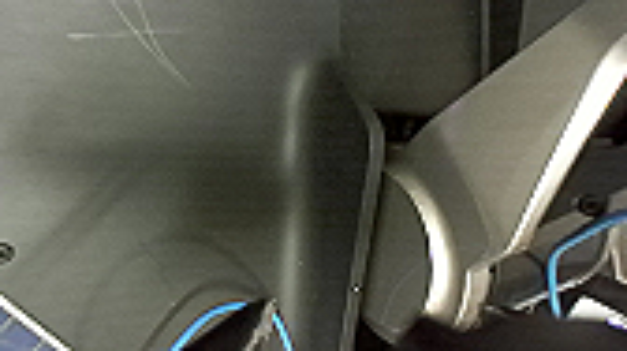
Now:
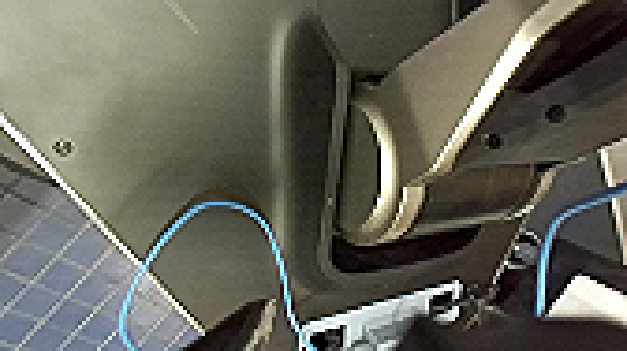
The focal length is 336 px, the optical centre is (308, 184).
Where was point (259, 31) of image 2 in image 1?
[268, 80]
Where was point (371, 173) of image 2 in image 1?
[414, 267]
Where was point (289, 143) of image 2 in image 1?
[304, 217]
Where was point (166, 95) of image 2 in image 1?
[147, 170]
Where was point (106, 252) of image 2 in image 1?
hidden
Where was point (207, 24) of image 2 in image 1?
[201, 75]
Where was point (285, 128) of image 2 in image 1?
[300, 199]
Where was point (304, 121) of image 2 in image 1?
[324, 191]
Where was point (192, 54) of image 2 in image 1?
[181, 114]
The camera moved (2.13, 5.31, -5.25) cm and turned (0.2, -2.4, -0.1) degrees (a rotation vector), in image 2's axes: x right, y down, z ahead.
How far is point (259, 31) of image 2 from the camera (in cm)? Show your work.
Same point in image 1: (268, 80)
Lens distortion: small
Corrected for the turn = (268, 80) rotated by (-0.2, 2.4, 0.1) degrees = (282, 82)
Parallax in y = 82 - 31 = 51 px
Pixels from centre = 82 - 184 = -102 px
Depth = (focal length · move down - pixels from centre · move ahead) / parallax = (336 · 5.31 - (-102) · (-5.25)) / 51 = (1784.16 - 535.5) / 51 = 1248.66 / 51 = 24.5 cm
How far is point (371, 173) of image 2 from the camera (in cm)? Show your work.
Same point in image 1: (414, 267)
Lens distortion: small
Corrected for the turn = (414, 267) rotated by (-0.2, 2.4, 0.1) degrees = (430, 270)
Parallax in y = 270 - 173 = 97 px
Pixels from centre = 270 - 184 = 86 px
Depth = (focal length · move down - pixels from centre · move ahead) / parallax = (336 · 5.31 - 86 · (-5.25)) / 97 = (1784.16 - (-451.5)) / 97 = 2235.66 / 97 = 23.0 cm
